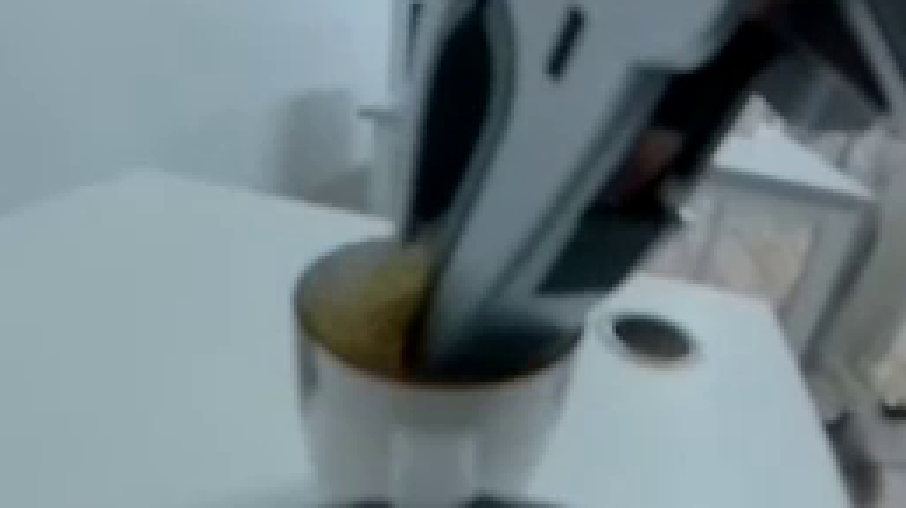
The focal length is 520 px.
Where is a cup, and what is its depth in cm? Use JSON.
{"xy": [397, 411], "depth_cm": 11.3}
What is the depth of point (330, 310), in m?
0.131
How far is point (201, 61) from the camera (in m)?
0.813
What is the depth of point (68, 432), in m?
0.197
